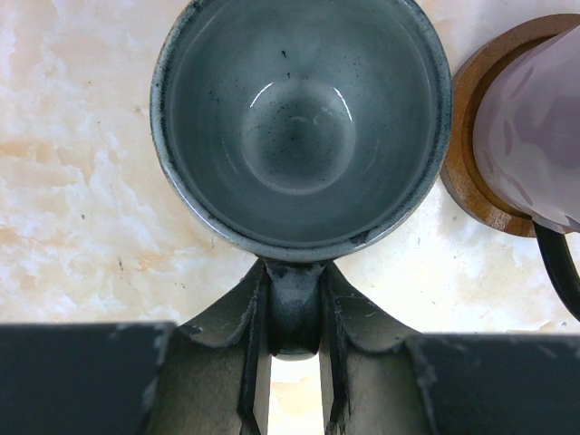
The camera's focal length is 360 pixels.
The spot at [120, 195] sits 19.8 cm from the camera.
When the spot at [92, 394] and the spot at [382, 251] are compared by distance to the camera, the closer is the spot at [92, 394].
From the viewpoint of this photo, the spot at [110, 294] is 21.0 cm away.
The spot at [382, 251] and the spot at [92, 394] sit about 18.4 cm from each other.
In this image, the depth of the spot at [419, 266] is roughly 20.3 cm.
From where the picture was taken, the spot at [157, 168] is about 19.4 cm away.
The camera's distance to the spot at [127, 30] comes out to 18.0 cm.
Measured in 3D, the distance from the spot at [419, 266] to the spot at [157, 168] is 15.8 cm.
